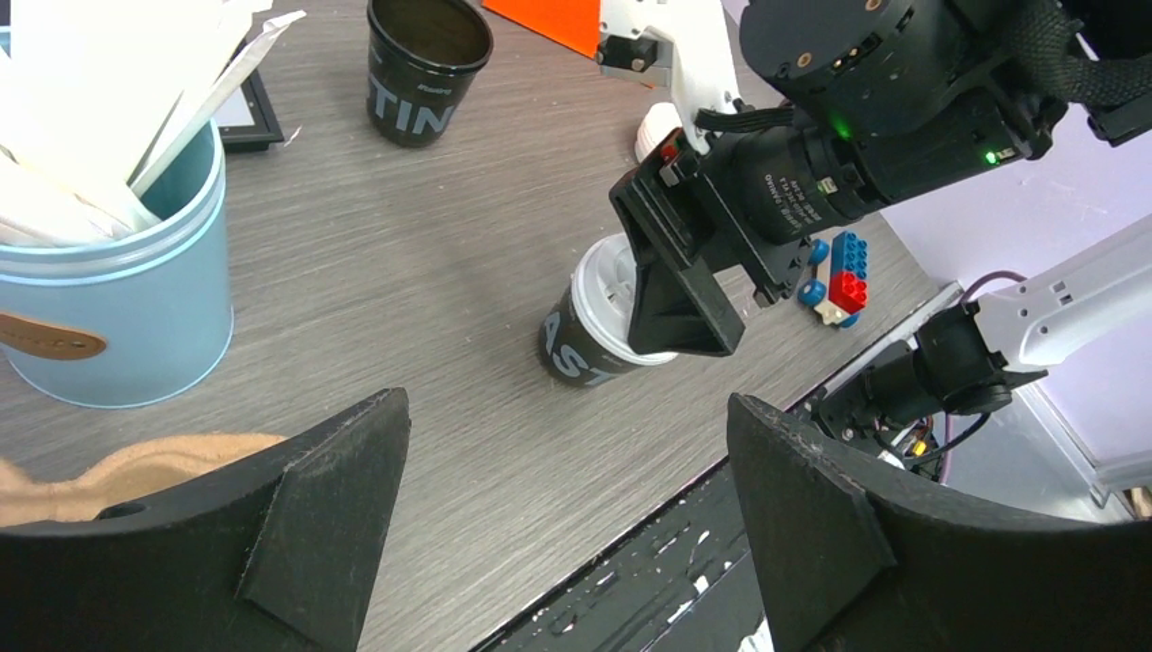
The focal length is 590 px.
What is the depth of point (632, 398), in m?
0.470
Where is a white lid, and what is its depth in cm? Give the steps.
Position in the image: (606, 270)
Edge pixels: (590, 248), (639, 365)
Size in the image = sqrt((639 - 590)^2 + (365 - 248)^2) = 127 px
True size ≈ 7.9 cm
Depth = focal length * true size / size in the image = 590 * 7.9 / 127 = 36.7 cm
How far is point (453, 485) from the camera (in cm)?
37.7
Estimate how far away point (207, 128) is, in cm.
24.4
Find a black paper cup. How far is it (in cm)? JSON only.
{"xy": [586, 352], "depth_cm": 38.0}
